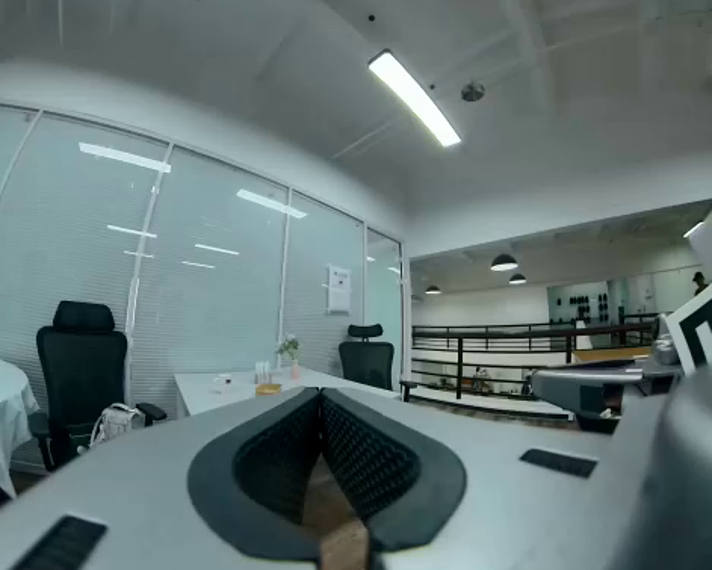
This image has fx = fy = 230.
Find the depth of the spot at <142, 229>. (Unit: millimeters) 1061 millimeters.
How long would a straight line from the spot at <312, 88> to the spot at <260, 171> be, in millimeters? 1255 millimeters.
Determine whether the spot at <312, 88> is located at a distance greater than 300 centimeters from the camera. No.
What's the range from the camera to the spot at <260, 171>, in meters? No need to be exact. 1.75 meters.
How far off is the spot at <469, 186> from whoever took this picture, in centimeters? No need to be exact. 306 centimeters.
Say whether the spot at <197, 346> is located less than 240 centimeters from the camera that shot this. Yes.
